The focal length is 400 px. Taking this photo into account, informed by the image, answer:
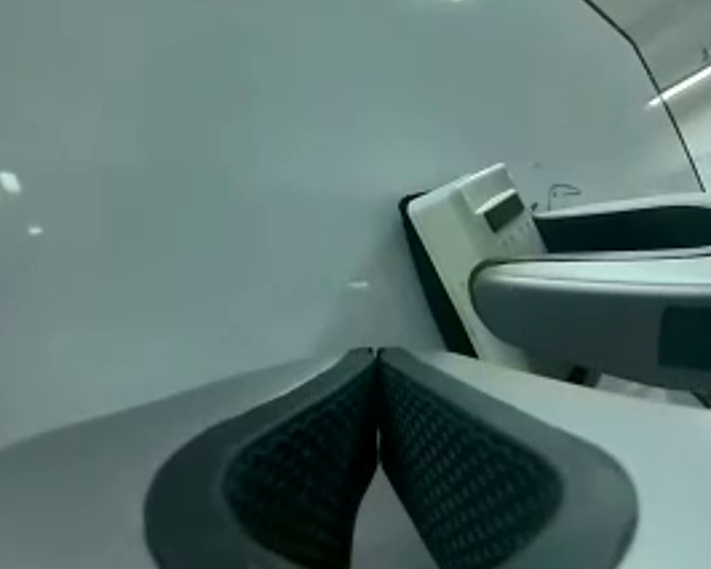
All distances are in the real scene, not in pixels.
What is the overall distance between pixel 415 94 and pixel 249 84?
0.098m

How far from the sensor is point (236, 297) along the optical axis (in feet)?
0.427

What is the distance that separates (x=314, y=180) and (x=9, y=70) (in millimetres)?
116

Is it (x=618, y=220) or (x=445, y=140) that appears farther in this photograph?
(x=445, y=140)

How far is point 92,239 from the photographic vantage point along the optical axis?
10.7 centimetres

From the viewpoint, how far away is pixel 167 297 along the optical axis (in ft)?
0.387

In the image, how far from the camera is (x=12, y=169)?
94mm

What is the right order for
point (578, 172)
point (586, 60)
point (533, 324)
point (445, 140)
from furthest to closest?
point (586, 60) > point (578, 172) > point (445, 140) > point (533, 324)

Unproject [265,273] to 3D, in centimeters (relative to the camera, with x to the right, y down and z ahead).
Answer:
(-3.0, -0.3, 13.7)

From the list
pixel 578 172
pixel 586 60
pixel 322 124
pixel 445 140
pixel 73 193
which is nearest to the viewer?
pixel 73 193

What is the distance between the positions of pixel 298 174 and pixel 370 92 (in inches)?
2.64

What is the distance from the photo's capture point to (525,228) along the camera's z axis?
0.527ft

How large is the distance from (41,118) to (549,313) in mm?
171

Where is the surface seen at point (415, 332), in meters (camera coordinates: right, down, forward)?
(0.024, 0.020, 0.169)

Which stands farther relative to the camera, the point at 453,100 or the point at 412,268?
the point at 453,100

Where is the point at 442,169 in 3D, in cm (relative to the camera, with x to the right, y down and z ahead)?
(4.5, -5.8, 19.9)

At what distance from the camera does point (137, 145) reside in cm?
11.6

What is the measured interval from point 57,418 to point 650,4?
16.033 feet

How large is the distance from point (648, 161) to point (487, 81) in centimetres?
35.3

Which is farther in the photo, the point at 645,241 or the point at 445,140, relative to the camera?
the point at 445,140

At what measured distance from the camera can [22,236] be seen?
0.313 feet

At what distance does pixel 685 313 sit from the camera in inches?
3.56

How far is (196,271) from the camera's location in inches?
4.87
